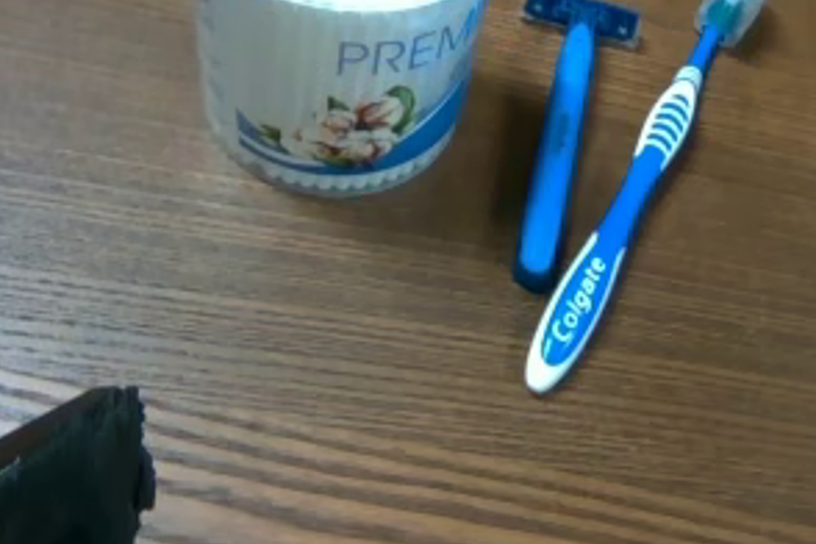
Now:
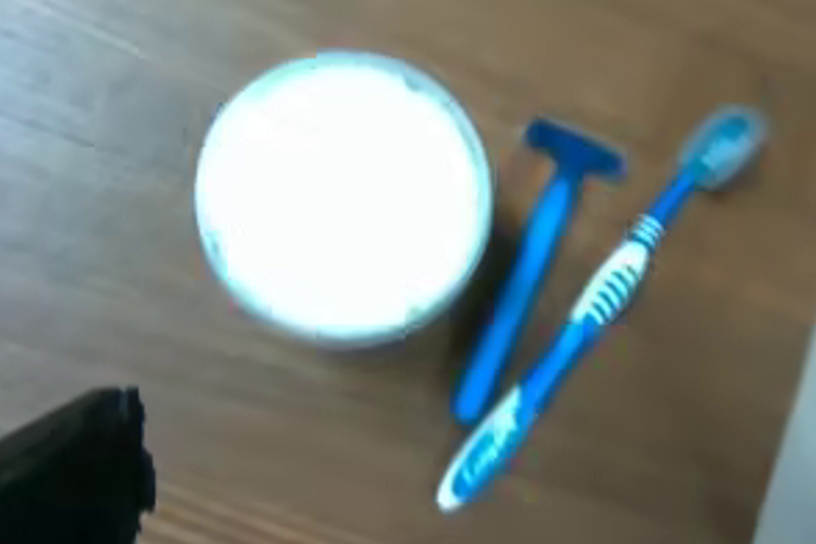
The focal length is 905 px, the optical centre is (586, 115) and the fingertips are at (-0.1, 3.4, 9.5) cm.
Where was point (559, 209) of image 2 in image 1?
[581, 71]
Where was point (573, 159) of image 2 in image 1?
[585, 17]
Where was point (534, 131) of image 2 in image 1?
out of view
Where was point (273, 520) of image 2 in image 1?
[302, 438]
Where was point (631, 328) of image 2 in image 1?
[697, 175]
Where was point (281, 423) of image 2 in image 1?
[297, 313]
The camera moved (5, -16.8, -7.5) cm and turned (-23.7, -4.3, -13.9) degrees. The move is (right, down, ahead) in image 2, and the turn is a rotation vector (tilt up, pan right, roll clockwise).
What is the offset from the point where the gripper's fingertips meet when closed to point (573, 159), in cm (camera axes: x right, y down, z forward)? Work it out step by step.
Same point in image 1: (585, 17)
Lens distortion: small
Corrected for the turn = (585, 17) rotated by (23.7, 4.3, 13.9) degrees = (736, -390)
Shift in y = -390 - 159 = -549 px
Pixels from centre = -390 - 115 = -505 px
Depth = (focal length * move down - pixels from centre * move ahead) / shift = (905 * (-16.8) - (-505) * (-7.5)) / (-549) = (-15204 - 3787.5) / (-549) = -18991.5 / (-549) = 34.6 cm
Right of the camera = (x - centre x) * depth / focal length = (573 - 586) * 34.6 / 905 = -0.5 cm
Down from the camera = (y - centre y) * depth / focal length = (159 - 115) * 34.6 / 905 = 1.7 cm
Offset = (right, down, depth) - fingertips = (-0.5, 1.7, 34.6) - (-0.1, 3.4, 9.5) = (-0.4, -1.7, 25.1) cm
Between the fingers? no
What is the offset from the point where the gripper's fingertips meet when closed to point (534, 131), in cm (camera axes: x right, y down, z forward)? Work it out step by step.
Same point in image 1: out of view, so can't triangulate
Estimated depth: about 34.7 cm
Right of the camera = (x - centre x) * depth / focal length = (534 - 586) * 34.7 / 905 = -2.0 cm
Down from the camera = (y - centre y) * depth / focal length = (131 - 115) * 34.7 / 905 = 0.6 cm
Offset = (right, down, depth) - fingertips = (-2.0, 0.6, 34.7) - (-0.1, 3.4, 9.5) = (-1.9, -2.8, 25.2) cm
Between the fingers? no
